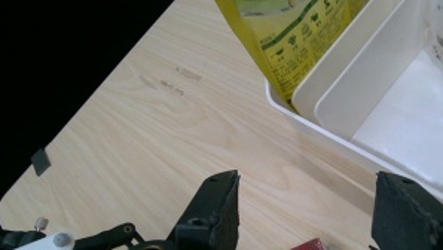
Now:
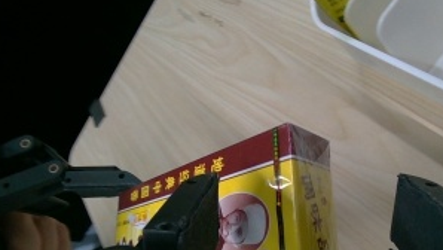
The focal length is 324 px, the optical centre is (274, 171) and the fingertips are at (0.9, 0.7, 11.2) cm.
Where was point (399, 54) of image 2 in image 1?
[329, 128]
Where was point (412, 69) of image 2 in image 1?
[337, 138]
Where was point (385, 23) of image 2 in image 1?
[320, 106]
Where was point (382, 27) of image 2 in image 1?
[318, 109]
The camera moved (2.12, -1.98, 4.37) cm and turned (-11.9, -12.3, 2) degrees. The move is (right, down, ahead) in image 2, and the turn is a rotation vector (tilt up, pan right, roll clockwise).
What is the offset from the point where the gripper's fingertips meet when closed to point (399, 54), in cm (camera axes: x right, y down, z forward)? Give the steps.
Match in image 1: (329, 128)
Lens distortion: small
Without the rotation = (329, 128) rotated by (11.9, 12.3, -2) degrees = (407, 48)
Disparity in x = 407 - 399 = 8 px, too small to triangulate
Depth by eye ≈ 16.1 cm
Right of the camera = (x - centre x) · depth / focal length = (399 - 274) · 16.1 / 324 = 6.2 cm
Down from the camera = (y - centre y) · depth / focal length = (54 - 171) · 16.1 / 324 = -5.8 cm
Offset = (right, down, depth) - fingertips = (6.2, -5.8, 16.1) - (0.9, 0.7, 11.2) = (5.3, -6.5, 4.9) cm
Would closing now pinch that exact spot? no
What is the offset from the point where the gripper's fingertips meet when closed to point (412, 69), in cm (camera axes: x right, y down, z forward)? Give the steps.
Match in image 1: (337, 138)
Lens distortion: small, but the point shifts too little to triangulate reliably
Depth by eye ≈ 14.1 cm
Right of the camera = (x - centre x) · depth / focal length = (412 - 274) · 14.1 / 324 = 6.0 cm
Down from the camera = (y - centre y) · depth / focal length = (69 - 171) · 14.1 / 324 = -4.4 cm
Offset = (right, down, depth) - fingertips = (6.0, -4.4, 14.1) - (0.9, 0.7, 11.2) = (5.1, -5.1, 2.9) cm
Would closing now pinch that exact spot? no
